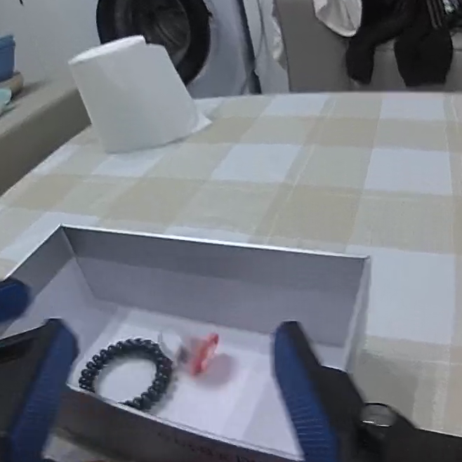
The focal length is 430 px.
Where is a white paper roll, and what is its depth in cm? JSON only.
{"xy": [133, 91], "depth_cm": 47.0}
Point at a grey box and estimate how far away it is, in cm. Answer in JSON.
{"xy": [117, 298], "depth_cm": 27.5}
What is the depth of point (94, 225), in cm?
38.1
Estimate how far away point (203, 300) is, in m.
0.236
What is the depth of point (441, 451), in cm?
6.1
